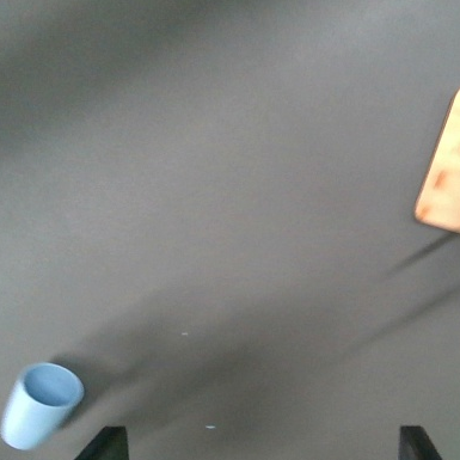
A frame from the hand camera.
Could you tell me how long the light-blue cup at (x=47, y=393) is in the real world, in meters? 0.118
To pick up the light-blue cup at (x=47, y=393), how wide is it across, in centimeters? 7.9
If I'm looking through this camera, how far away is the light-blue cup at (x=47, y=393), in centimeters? 60.1
